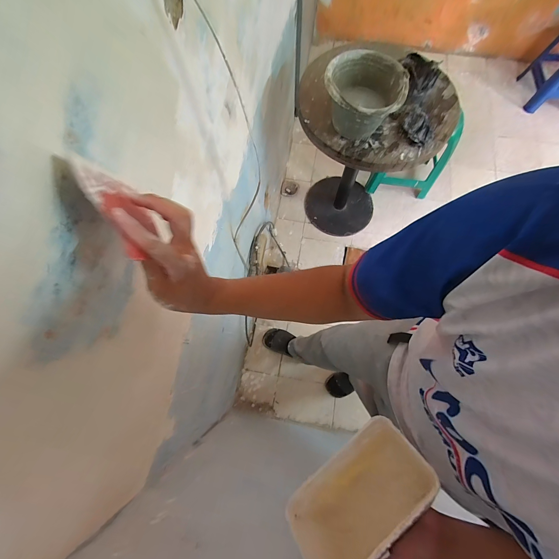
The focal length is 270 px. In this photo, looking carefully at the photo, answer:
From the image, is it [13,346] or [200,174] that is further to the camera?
[200,174]

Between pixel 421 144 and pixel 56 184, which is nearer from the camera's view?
pixel 56 184

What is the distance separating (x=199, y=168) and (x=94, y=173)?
293 millimetres

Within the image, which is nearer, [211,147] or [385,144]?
[211,147]

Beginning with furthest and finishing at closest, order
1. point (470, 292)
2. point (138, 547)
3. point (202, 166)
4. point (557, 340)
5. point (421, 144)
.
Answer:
point (421, 144) > point (202, 166) > point (138, 547) > point (470, 292) > point (557, 340)

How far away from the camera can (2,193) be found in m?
0.216

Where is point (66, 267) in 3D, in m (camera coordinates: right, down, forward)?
(-0.218, -0.013, 0.285)

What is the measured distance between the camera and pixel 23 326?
25.1cm

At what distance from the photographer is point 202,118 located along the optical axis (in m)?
0.526

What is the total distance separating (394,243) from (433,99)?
99.1 centimetres

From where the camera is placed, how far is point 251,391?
4.494ft

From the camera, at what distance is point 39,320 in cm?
26.5

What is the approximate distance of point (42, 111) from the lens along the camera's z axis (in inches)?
9.24

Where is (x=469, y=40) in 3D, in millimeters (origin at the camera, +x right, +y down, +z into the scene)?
(1427, -1786, 1898)

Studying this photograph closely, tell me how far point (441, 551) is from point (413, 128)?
1.053 meters

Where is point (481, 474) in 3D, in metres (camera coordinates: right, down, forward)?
(0.227, 0.217, 0.297)

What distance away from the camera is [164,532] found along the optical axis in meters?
0.437

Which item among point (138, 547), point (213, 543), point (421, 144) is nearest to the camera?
point (138, 547)

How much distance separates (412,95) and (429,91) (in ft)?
0.234

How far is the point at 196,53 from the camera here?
1.495ft

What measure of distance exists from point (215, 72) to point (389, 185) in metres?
1.413

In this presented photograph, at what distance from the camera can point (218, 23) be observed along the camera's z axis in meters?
0.535

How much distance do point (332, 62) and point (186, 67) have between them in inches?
23.94
